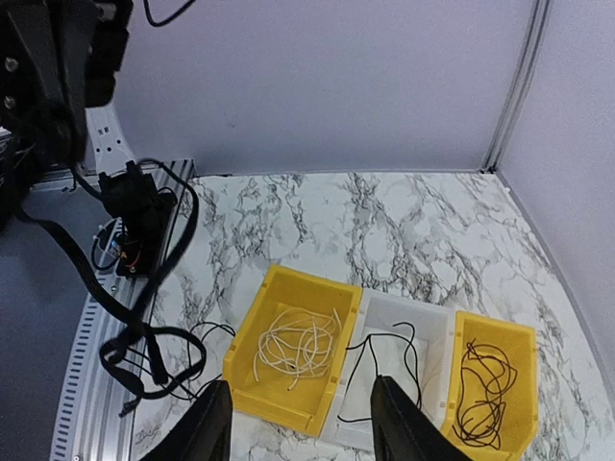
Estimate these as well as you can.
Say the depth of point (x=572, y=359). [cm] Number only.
37.4

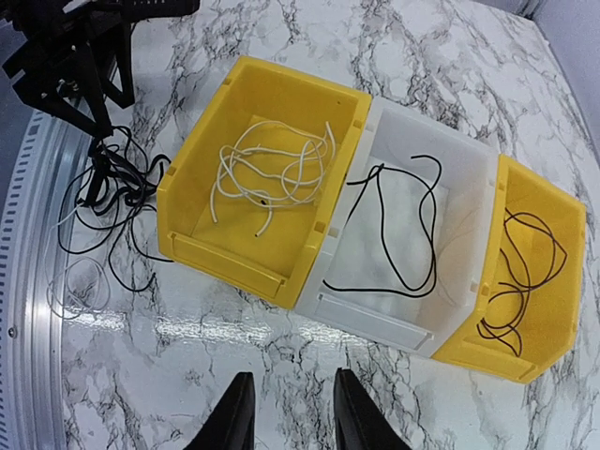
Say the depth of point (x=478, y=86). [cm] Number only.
35.5

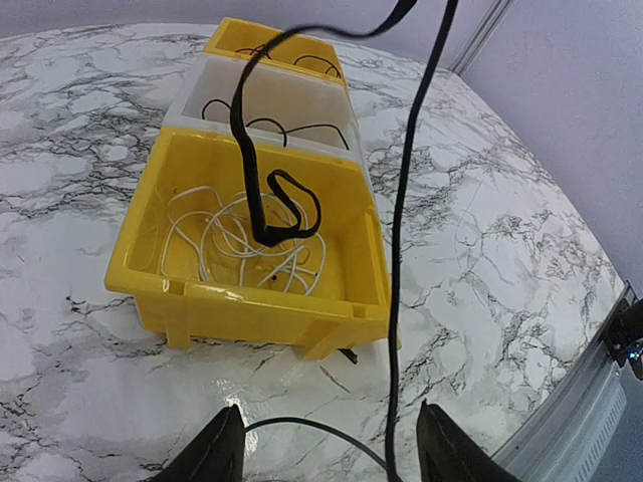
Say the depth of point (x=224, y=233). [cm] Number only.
24.3

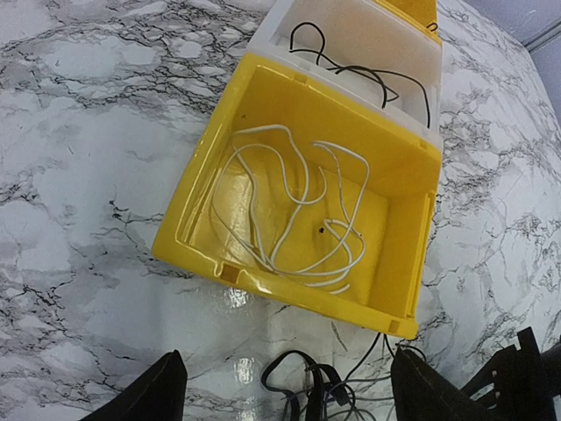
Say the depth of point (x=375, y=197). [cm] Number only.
24.0

